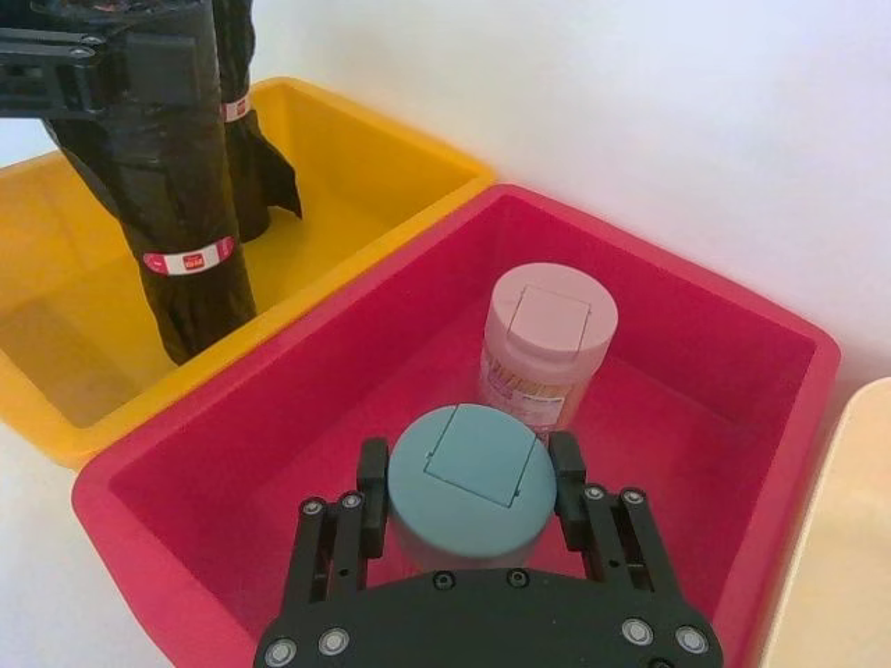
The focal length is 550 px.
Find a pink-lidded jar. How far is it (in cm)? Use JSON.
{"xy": [546, 341], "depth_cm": 20.0}
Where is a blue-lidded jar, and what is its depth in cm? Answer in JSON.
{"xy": [471, 480], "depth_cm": 15.0}
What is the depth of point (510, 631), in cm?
9.2
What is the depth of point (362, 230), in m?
0.365
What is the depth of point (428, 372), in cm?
28.9
